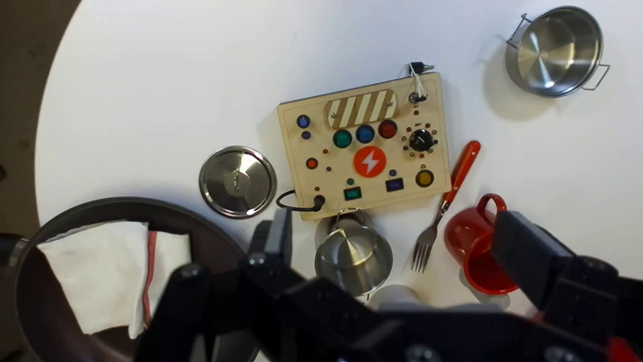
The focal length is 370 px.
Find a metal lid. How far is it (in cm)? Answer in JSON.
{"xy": [237, 180], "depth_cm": 48.1}
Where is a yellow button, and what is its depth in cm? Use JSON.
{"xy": [425, 175], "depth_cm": 45.0}
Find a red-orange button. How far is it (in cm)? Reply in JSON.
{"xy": [311, 162], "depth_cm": 44.4}
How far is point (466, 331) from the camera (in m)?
0.090
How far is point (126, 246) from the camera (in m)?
0.484
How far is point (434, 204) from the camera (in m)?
0.493
